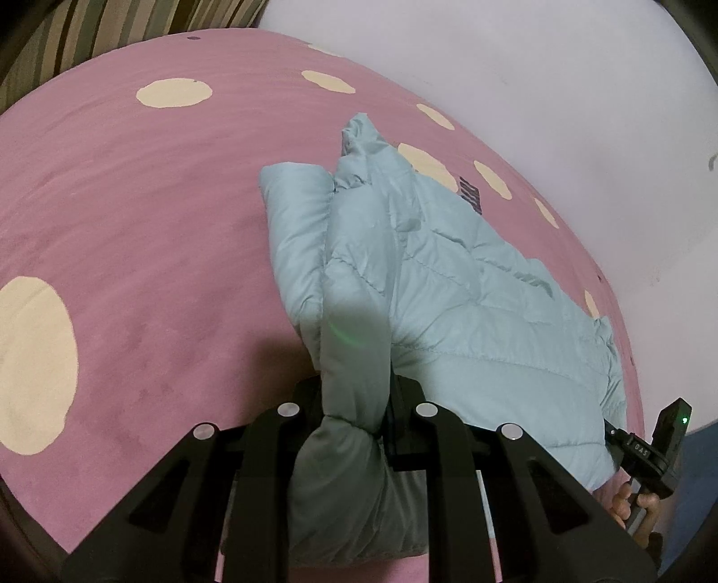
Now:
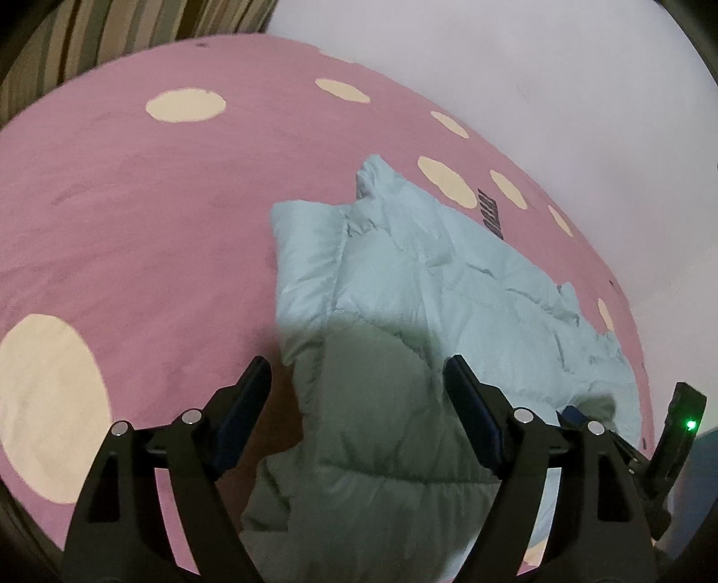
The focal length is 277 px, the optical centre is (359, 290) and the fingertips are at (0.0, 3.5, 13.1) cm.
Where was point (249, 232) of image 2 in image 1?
[228, 204]
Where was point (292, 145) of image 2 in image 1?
[276, 129]
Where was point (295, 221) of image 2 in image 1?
[285, 182]
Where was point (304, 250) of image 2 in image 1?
[295, 208]
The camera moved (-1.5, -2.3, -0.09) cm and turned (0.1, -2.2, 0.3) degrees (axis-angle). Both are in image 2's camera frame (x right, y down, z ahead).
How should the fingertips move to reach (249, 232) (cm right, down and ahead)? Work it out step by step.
Same point in image 1: (228, 204)
Lens distortion: too large to triangulate
Estimated depth: about 19.6 cm
Right of the camera: about -8.4 cm
Down from the camera: about -4.5 cm
Offset = (right, down, depth) - fingertips = (-8.4, -4.5, 19.6) - (0.0, 3.5, 13.1) = (-8.4, -8.0, 6.5) cm
Is that point where the fingertips would close? no
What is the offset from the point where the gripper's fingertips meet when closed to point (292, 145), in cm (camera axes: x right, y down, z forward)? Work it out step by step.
Same point in image 1: (276, 129)
Lens distortion: too large to triangulate
Estimated depth: about 27.5 cm
Right of the camera: about -7.5 cm
Down from the camera: about -16.3 cm
Offset = (right, down, depth) - fingertips = (-7.5, -16.3, 27.5) - (0.0, 3.5, 13.1) = (-7.5, -19.8, 14.4) cm
Is that point where the fingertips would close? no
